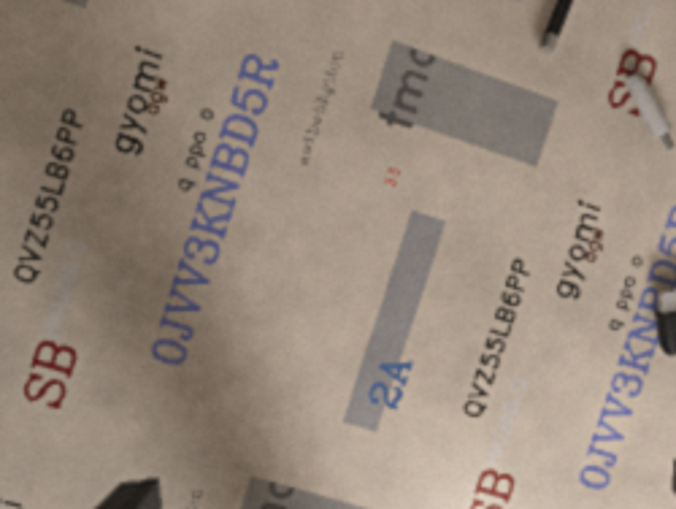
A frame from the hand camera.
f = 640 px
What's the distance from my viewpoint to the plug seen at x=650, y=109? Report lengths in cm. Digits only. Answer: 36.7
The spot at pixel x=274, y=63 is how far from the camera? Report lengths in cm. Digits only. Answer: 38.9
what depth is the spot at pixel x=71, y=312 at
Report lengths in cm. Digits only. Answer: 40.4
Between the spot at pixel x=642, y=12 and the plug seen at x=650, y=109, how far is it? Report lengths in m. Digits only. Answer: 0.062
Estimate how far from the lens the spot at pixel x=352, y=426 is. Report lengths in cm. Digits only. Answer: 40.0
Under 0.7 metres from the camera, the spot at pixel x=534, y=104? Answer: yes
